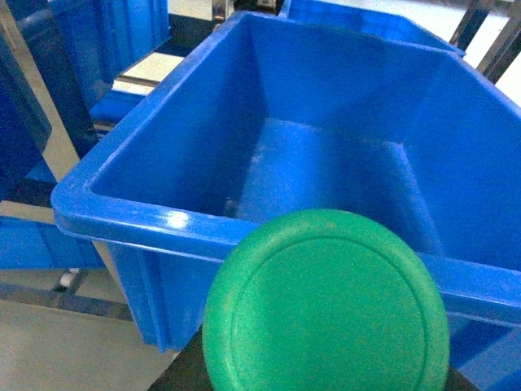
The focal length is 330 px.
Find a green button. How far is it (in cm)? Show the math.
Pixel: (326, 305)
Endpoints: (207, 300), (442, 300)
Apparent size = 442 - 207 = 235 px
True size ≈ 5.0 cm
Distance = focal length * true size / apparent size = 330 * 5.0 / 235 = 7.0 cm
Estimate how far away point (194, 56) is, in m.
0.32
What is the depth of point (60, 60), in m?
0.26
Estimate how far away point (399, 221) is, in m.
0.46
